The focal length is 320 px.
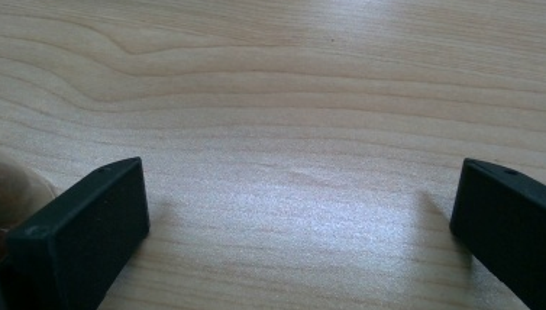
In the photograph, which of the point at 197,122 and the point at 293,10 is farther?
the point at 293,10

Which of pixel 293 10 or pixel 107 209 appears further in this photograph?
pixel 293 10

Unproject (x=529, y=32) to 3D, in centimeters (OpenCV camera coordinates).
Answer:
(11.0, -5.3, 13.4)

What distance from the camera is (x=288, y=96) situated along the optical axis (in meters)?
0.119

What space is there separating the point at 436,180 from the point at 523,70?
6.6cm

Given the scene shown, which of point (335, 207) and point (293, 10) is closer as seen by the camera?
point (335, 207)

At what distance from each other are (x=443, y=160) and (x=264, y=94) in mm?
68

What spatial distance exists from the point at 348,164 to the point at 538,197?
0.052 meters

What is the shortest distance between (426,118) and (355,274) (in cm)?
6.3

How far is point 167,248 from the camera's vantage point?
0.095 m

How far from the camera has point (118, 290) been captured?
0.294 feet

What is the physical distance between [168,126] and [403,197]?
0.084 meters

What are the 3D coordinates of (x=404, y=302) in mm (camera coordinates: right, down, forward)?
(37, 41, 89)

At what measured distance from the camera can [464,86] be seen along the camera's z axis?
122mm

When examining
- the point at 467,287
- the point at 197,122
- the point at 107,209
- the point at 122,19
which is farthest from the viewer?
the point at 122,19

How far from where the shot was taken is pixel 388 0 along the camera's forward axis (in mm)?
143

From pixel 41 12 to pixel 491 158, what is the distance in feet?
0.635

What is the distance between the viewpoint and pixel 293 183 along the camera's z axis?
0.104 metres

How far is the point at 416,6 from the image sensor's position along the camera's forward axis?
14.1 centimetres

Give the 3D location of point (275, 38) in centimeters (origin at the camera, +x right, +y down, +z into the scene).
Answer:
(0.1, -4.9, 13.2)

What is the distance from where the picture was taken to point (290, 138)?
0.365ft

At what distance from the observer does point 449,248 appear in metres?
0.096

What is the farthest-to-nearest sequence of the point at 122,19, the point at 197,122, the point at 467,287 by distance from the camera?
the point at 122,19, the point at 197,122, the point at 467,287
